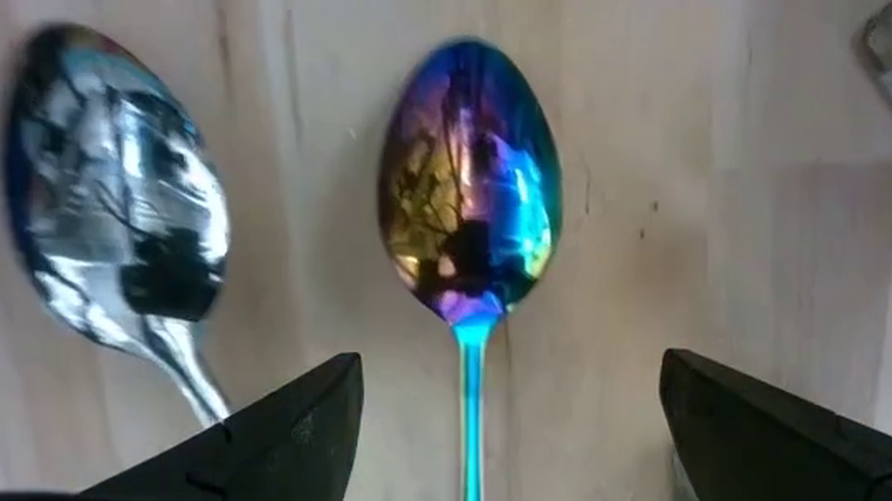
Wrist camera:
Which direction and how far sideways to align the fingertips with the silver spoon @ (108,210)? Tell me briefly.
Answer: 79 millimeters to the left.
How would the gripper need to translate, in its own coordinates, for its tips to touch the iridescent spoon @ (467,184)? Tell me briefly.
Answer: That's 12 millimeters to the left, 40 millimeters up and 4 millimeters back.
In the wrist image, what vertical offset does the silver spoon @ (108,210) have from the end effector's pointing axis? Tell me briefly.
Answer: 34 millimeters up in the wrist view.
